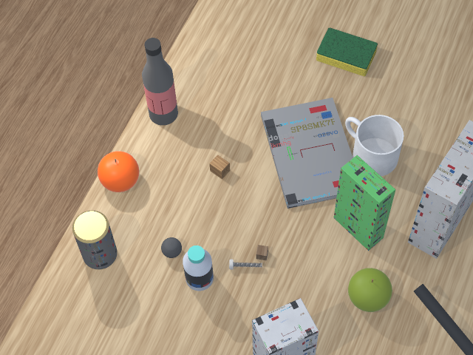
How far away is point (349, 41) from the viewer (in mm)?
2000

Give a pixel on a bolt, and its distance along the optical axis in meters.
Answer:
(243, 264), 1.770 meters

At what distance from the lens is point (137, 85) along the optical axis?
9.603 feet

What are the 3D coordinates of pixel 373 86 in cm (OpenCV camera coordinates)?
(28.7, -19.1, 198.0)

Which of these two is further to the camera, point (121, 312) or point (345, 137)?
point (345, 137)

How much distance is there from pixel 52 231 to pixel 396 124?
47.80 inches

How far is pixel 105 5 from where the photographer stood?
3088 millimetres

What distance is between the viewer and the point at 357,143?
71.90 inches

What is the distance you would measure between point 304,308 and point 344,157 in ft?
1.374

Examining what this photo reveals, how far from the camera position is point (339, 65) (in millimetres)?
1994

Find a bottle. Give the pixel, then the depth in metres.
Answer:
(198,268), 1.689 metres

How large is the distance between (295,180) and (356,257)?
195mm

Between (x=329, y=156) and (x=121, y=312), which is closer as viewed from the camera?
(x=121, y=312)

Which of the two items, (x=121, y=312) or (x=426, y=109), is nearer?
(x=121, y=312)

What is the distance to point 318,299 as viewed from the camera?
1.746m

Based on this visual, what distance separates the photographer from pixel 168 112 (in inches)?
75.15

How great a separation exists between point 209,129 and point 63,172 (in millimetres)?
959

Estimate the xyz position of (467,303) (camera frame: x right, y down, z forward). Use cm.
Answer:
(42.3, 23.1, 173.6)

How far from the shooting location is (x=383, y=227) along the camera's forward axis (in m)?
1.751
